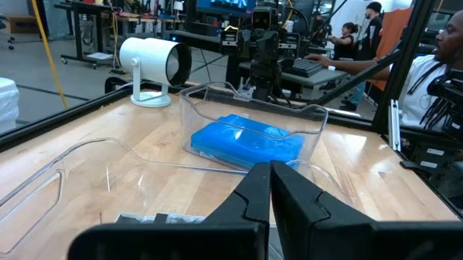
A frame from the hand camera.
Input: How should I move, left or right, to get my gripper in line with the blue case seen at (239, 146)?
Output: left
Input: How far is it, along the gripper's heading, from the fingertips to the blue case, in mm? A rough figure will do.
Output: 311 millimetres
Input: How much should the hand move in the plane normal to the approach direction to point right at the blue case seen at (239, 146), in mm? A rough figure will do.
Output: left: 20 millimetres, down: 137 millimetres
